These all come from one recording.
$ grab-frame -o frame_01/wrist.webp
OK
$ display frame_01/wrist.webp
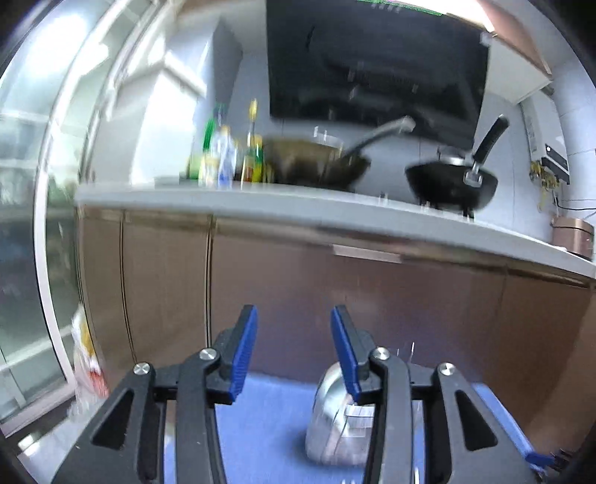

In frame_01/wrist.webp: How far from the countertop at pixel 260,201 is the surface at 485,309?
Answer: 458 millimetres
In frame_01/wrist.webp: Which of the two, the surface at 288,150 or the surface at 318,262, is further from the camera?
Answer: the surface at 288,150
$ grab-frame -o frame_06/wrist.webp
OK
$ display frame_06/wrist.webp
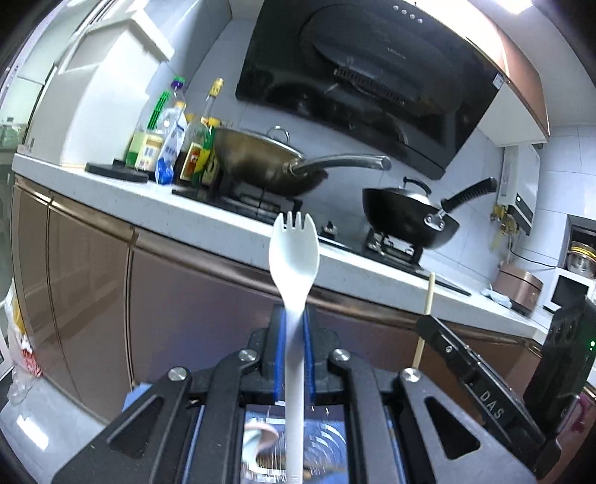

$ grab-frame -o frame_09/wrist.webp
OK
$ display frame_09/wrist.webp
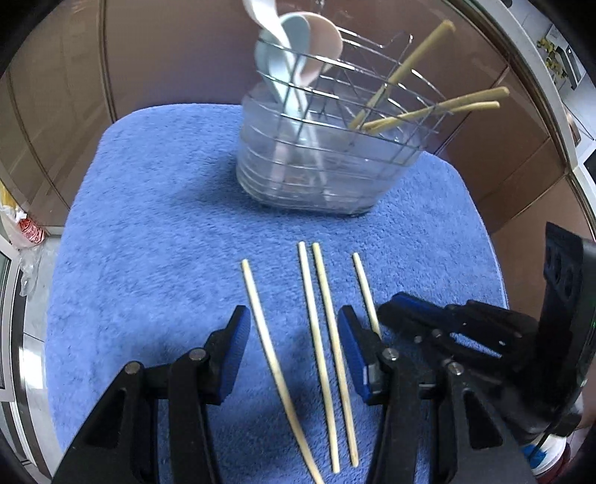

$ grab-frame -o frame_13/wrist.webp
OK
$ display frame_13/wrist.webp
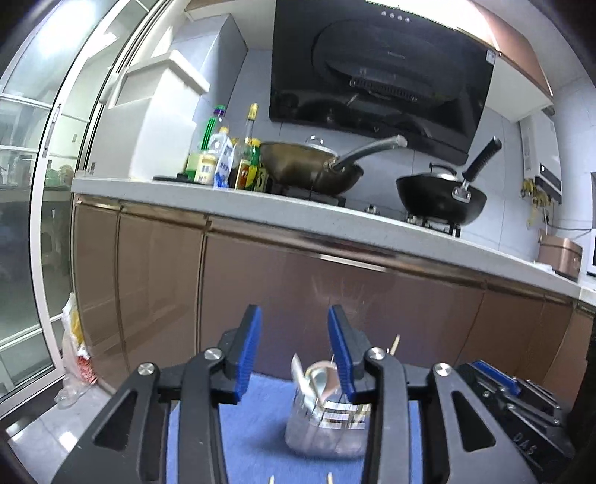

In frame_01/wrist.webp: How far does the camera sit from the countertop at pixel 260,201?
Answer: 346 millimetres
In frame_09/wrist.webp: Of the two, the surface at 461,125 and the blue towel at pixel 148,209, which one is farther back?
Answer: the surface at 461,125
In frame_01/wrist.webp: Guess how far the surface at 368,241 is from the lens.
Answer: 333 millimetres
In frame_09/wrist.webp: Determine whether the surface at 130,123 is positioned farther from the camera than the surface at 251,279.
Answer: yes
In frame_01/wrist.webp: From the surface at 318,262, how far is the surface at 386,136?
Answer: 270 millimetres
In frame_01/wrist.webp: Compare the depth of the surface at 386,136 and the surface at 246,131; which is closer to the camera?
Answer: the surface at 386,136
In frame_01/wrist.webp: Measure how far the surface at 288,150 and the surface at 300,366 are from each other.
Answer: 495 millimetres
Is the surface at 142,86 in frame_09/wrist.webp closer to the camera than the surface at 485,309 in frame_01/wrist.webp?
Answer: yes
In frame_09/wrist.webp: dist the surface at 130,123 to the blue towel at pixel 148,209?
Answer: 158 millimetres
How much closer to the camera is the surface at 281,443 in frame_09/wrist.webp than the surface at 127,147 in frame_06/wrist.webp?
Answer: 299 millimetres
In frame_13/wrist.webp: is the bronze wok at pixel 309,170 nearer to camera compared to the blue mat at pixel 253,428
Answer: no
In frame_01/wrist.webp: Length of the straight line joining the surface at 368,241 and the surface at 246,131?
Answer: 590 millimetres
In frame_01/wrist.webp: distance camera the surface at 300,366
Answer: 381 millimetres
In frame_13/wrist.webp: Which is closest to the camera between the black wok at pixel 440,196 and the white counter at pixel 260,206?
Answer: the white counter
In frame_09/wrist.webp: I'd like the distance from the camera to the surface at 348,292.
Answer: 183 millimetres
